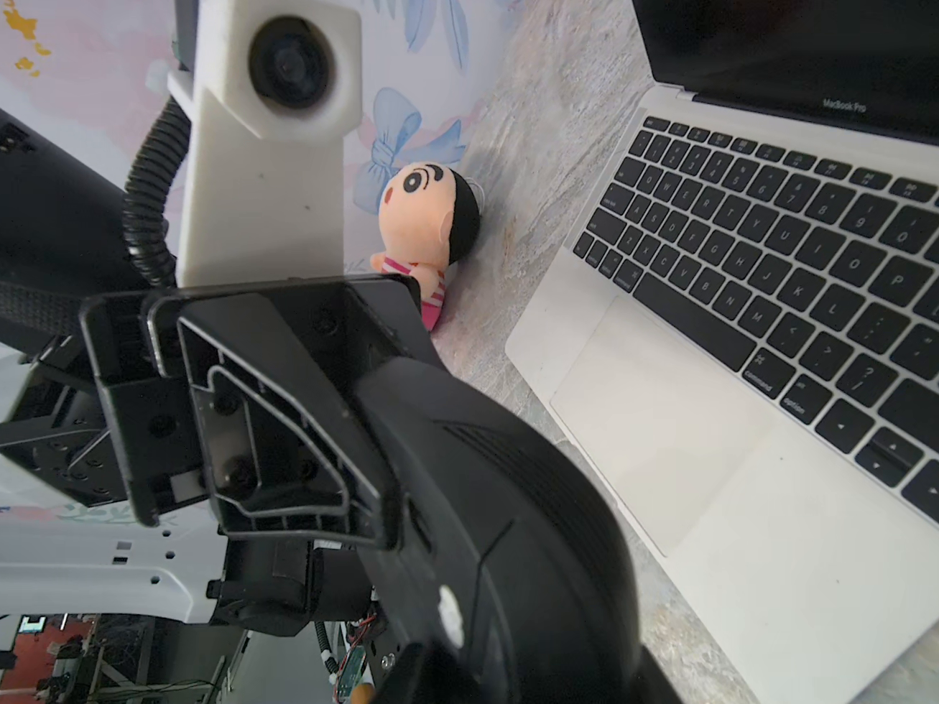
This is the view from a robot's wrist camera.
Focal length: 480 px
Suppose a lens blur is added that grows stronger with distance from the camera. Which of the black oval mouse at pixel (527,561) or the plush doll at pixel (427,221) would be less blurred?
the black oval mouse

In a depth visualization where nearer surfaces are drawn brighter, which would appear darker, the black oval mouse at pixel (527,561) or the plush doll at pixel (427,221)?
the plush doll

